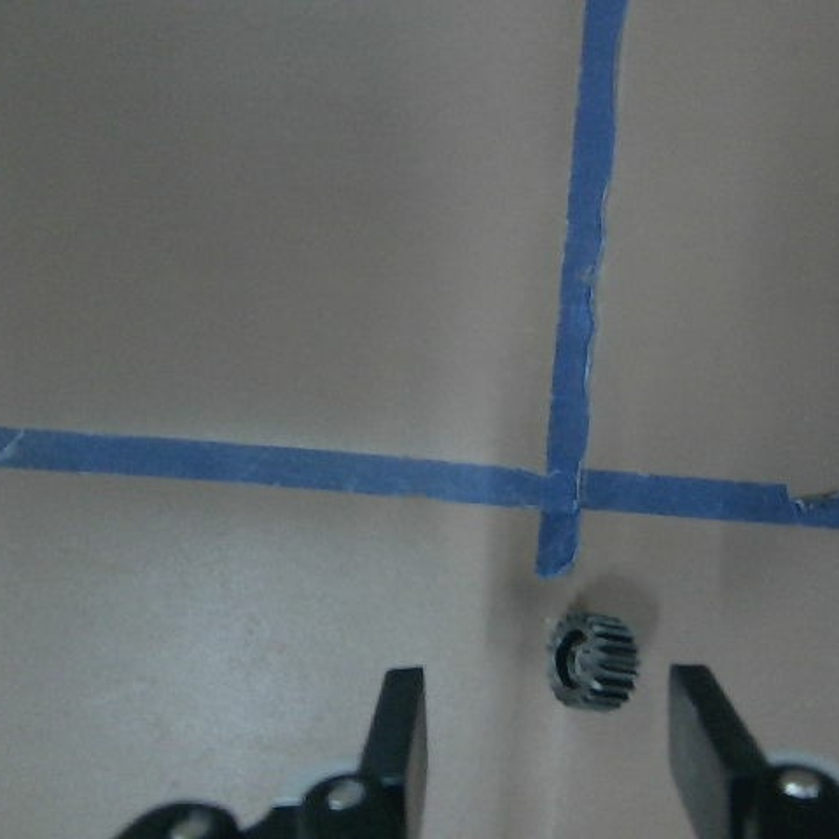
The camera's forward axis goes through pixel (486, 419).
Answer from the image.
From the gripper camera's point of view, where exactly is the dark toothed bearing gear? Please answer with x, y, z in cm using the axes x right, y down, z forward.
Answer:
(2.6, 5.6, 19.8)
What are the camera-frame x, y, z coordinates of the blue tape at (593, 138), in cm? The axes are x right, y down, z forward.
Answer:
(2.6, -6.8, 19.7)
